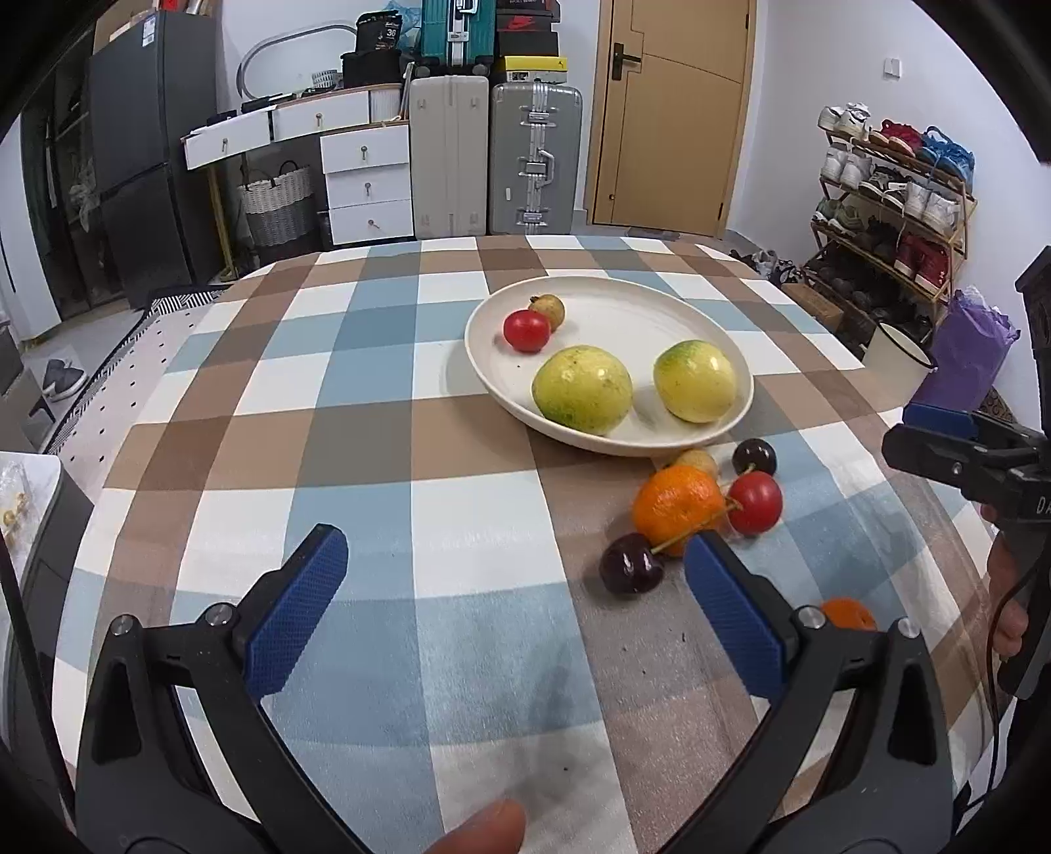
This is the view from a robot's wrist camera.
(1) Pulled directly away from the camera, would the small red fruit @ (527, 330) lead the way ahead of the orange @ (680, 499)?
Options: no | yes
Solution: yes
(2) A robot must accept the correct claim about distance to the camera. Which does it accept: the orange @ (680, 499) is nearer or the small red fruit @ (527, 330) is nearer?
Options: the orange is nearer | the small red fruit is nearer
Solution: the orange is nearer
